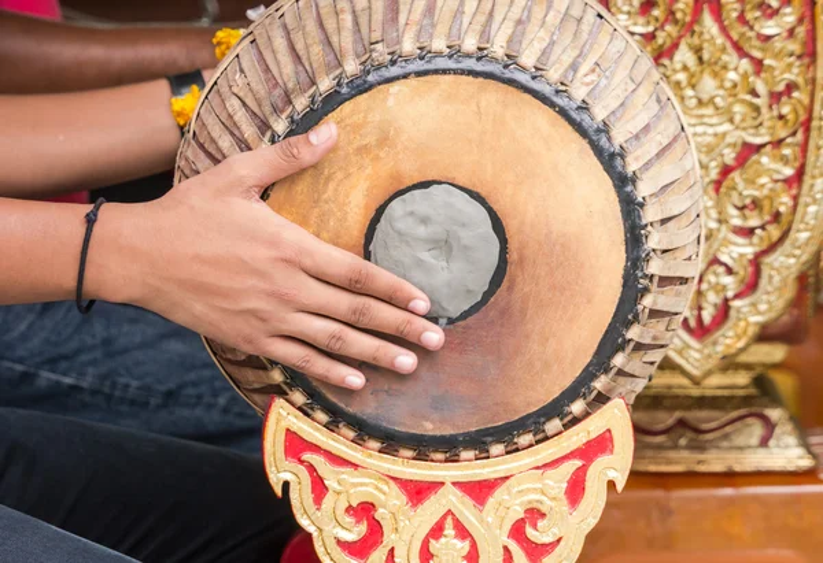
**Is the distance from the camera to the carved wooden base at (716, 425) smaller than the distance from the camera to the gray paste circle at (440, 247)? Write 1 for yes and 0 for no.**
0

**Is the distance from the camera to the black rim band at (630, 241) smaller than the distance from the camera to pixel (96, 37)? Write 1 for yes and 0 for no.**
1

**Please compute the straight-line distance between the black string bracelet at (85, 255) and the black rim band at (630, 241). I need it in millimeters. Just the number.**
289

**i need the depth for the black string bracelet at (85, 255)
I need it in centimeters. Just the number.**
73.1

